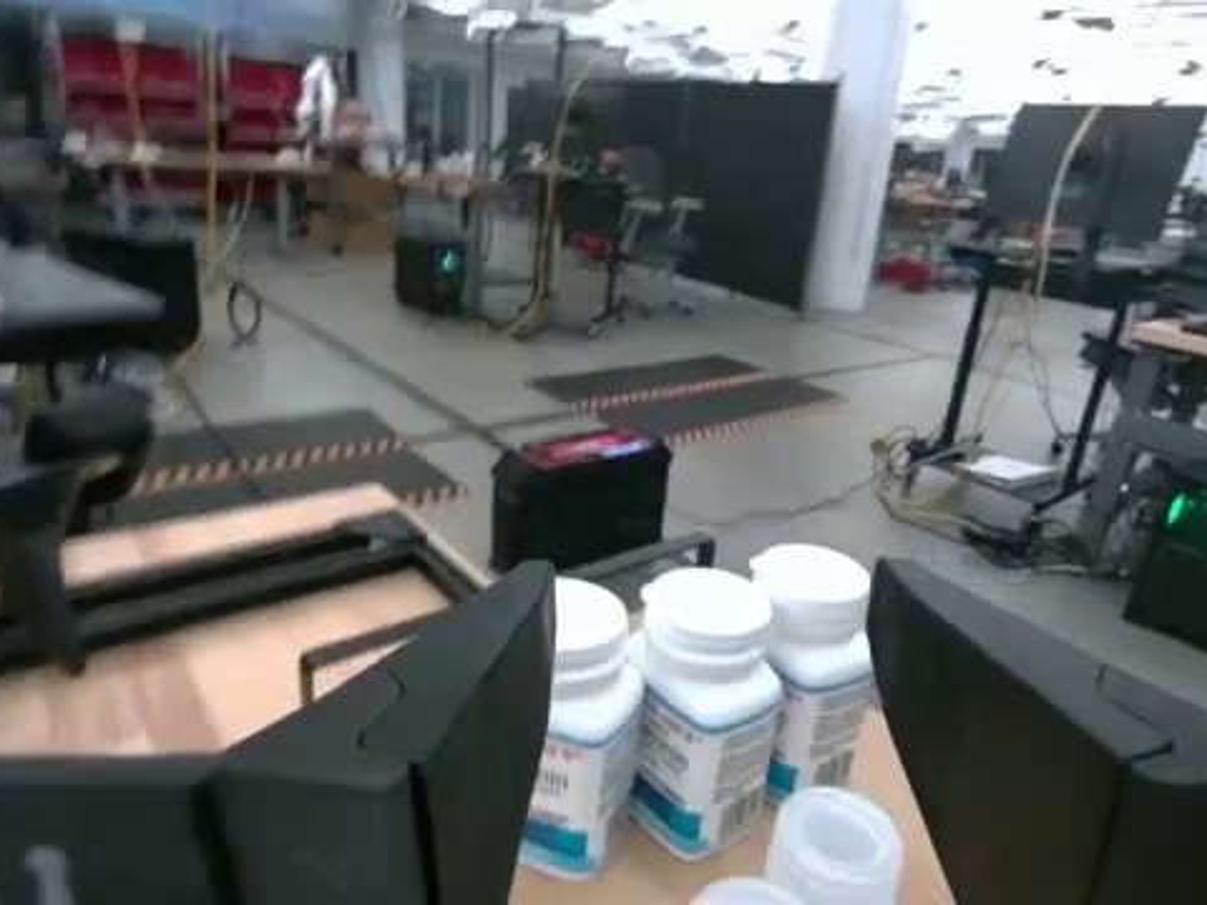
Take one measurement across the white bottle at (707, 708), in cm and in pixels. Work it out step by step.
Physical span: about 9.1 cm
Opposite edges: (700, 856), (714, 573)
Span in the image = sqrt((714 - 700)^2 + (856 - 573)^2) = 283 px
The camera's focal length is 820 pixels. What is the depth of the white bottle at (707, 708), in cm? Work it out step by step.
Distance from the camera = focal length * physical span / span in the image = 820 * 9.1 / 283 = 26.4 cm
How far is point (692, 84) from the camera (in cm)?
528.3
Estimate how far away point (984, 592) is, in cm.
252.9
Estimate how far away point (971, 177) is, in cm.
549.1
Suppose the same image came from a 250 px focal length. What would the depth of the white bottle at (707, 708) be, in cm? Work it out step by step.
Distance from the camera = focal length * physical span / span in the image = 250 * 9.1 / 283 = 8.0 cm
